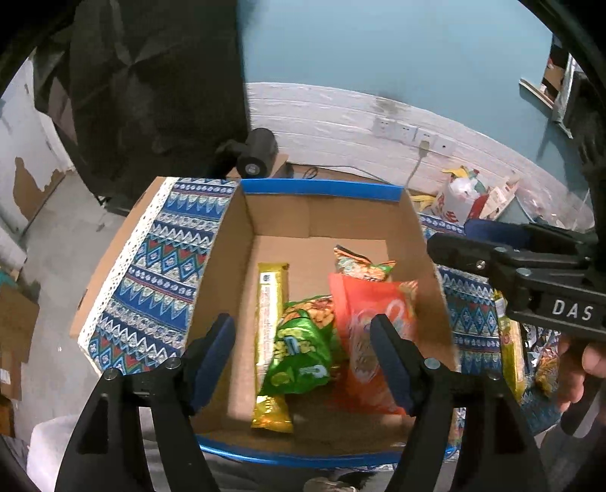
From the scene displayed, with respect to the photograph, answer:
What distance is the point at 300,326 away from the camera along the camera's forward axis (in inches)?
8.76

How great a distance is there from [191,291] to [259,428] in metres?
0.22

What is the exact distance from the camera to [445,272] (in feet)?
1.06

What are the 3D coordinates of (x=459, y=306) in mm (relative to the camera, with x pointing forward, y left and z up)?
(299, -249, -81)

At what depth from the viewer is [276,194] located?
0.31 meters

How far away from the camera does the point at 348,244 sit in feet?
1.19

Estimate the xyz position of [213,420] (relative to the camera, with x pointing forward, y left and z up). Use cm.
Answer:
(18.8, 9.4, -17.6)

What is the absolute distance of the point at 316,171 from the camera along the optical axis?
1002 millimetres

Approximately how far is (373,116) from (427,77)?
269 mm

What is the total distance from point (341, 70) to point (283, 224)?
0.66 m

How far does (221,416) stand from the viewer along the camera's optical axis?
21.0 cm

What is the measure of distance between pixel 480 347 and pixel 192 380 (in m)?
0.39

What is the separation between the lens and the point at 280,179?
291 millimetres

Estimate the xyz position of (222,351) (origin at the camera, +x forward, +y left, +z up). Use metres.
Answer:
(0.093, 0.035, -0.043)

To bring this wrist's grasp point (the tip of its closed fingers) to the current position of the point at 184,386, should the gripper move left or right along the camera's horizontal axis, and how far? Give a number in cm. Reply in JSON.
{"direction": "left", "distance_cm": 4.0}

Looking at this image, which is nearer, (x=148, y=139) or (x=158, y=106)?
(x=158, y=106)

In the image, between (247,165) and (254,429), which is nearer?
(254,429)

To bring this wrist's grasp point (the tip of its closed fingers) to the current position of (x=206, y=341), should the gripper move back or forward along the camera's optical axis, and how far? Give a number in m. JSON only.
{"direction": "back", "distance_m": 0.045}

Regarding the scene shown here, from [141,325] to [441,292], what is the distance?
0.38 meters

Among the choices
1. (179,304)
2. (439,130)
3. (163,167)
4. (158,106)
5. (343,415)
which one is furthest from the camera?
(439,130)

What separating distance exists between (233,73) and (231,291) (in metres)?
0.75

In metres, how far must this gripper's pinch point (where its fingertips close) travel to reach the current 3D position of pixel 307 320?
0.10

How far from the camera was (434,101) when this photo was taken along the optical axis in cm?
58.9

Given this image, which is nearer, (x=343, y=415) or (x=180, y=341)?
(x=343, y=415)

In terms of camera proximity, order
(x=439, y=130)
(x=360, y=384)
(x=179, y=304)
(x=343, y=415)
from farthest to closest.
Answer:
(x=439, y=130)
(x=179, y=304)
(x=343, y=415)
(x=360, y=384)

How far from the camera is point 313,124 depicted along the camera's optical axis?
0.81m

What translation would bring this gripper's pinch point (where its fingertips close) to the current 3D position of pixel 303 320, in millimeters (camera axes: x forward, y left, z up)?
(95, -2, -30)
